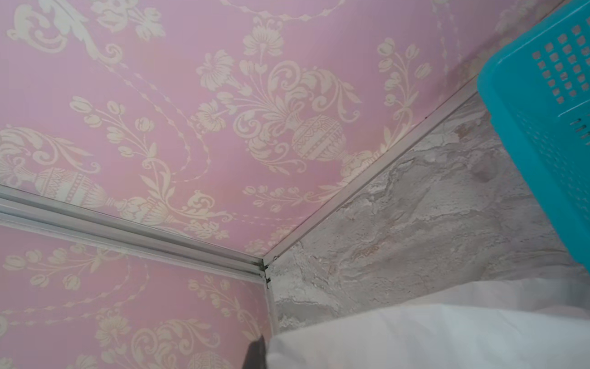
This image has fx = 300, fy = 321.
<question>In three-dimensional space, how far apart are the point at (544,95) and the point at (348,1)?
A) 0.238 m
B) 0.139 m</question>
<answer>A</answer>
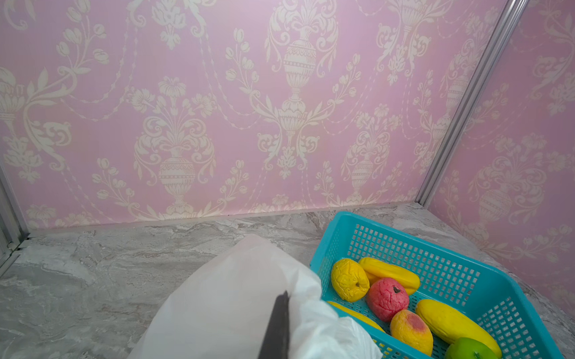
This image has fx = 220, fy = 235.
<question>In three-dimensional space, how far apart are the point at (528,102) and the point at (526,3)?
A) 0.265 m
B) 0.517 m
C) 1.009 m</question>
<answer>A</answer>
